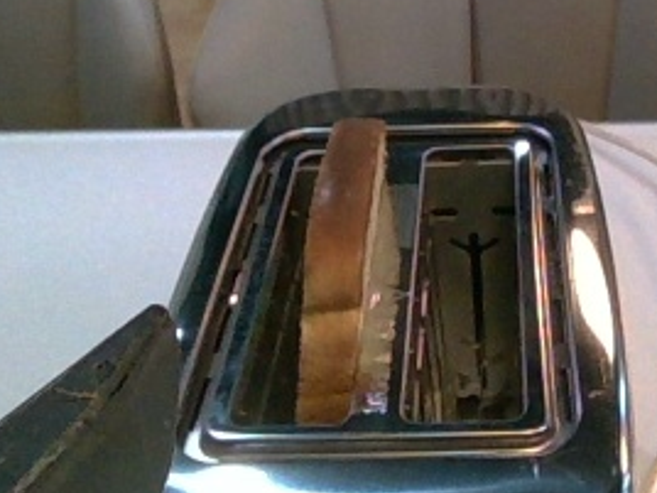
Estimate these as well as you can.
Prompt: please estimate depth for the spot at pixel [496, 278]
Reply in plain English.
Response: It's roughly 44.1 cm from the lens.

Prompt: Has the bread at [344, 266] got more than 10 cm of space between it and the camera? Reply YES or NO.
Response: YES

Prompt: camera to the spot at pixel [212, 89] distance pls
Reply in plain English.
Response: About 84.1 cm.

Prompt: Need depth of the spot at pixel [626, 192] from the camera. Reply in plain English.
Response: I'd estimate 66.8 cm.

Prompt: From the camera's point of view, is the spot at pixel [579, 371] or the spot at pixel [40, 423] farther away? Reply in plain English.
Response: The spot at pixel [579, 371] is further.

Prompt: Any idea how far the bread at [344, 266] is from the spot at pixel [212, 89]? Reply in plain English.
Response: The distance is about 55.4 cm.

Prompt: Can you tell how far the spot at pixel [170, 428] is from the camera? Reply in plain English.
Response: The depth is 10.4 cm.

